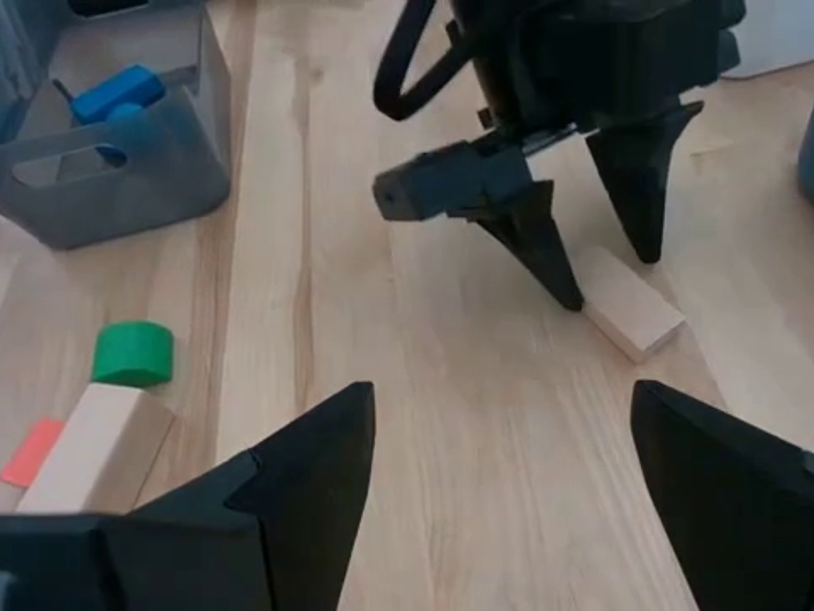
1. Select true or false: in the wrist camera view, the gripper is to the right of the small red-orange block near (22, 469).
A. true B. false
A
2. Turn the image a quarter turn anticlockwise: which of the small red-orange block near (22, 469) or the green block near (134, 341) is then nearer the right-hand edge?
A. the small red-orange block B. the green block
A
